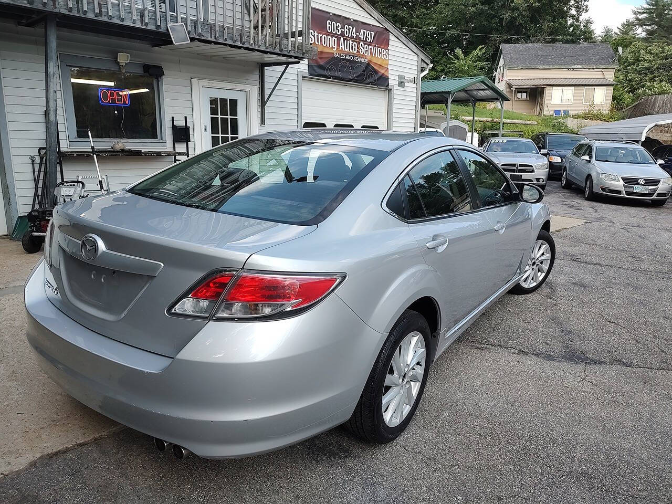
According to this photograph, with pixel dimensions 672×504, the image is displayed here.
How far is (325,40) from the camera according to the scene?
1109 cm

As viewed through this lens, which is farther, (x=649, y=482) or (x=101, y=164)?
(x=101, y=164)

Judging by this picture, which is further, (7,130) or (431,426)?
(7,130)

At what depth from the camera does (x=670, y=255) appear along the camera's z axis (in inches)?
278

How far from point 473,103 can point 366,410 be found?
18.9m

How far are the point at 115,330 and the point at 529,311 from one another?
370cm

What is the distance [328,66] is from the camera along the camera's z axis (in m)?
11.2

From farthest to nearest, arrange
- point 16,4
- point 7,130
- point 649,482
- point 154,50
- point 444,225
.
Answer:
point 154,50
point 7,130
point 16,4
point 444,225
point 649,482

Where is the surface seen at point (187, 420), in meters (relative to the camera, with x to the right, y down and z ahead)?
(-0.54, 0.62, 1.85)

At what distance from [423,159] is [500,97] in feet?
56.4

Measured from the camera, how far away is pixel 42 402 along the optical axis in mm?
2783

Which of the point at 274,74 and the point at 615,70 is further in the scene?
the point at 615,70

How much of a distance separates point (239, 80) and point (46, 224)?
4807 mm

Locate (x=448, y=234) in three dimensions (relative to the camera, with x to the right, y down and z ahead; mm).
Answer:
(637, -100, 2869)

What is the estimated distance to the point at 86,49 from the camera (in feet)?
23.6

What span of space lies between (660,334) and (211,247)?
13.0ft

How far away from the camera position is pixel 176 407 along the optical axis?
6.09ft

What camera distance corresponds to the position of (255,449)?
1.91m

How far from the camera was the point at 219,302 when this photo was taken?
1.84 meters

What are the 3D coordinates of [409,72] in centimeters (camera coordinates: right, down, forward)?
(198, -485, 1366)

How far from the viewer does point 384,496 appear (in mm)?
2184

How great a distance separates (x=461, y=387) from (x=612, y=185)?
10.8m

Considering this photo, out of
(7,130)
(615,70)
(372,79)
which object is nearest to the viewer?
(7,130)
